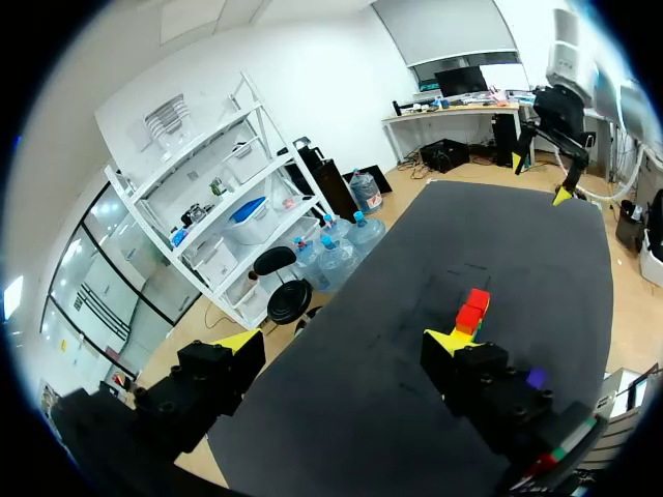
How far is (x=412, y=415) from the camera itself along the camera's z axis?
10.92 inches

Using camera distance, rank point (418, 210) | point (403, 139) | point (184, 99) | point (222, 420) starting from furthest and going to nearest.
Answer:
point (403, 139) → point (184, 99) → point (418, 210) → point (222, 420)

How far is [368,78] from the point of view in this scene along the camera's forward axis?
2.046m

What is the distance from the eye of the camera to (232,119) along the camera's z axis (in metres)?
1.089

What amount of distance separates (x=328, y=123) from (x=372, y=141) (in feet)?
2.108

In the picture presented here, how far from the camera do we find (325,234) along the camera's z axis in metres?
1.547

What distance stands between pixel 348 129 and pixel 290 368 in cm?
238.9

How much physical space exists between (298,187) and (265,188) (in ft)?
1.050

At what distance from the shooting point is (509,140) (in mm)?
1522

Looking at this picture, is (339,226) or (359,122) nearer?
(339,226)

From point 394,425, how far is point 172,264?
3.299 m

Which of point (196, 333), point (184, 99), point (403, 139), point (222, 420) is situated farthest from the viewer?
point (403, 139)

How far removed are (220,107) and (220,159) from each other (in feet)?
1.572

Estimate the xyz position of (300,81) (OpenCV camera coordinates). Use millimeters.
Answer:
(-407, -1728, 1668)

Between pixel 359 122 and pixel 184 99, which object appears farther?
pixel 359 122

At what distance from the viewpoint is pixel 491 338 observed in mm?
305

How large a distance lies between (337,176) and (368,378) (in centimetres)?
181.5

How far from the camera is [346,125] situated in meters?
2.142

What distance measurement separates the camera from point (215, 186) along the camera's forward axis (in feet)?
4.154

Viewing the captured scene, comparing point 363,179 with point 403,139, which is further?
point 403,139

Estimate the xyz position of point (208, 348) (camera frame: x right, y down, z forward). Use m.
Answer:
(-0.053, 0.038, 0.069)

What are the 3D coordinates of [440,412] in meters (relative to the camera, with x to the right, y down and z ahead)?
(0.163, 0.263, 0.259)

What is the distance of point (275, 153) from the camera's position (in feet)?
5.835
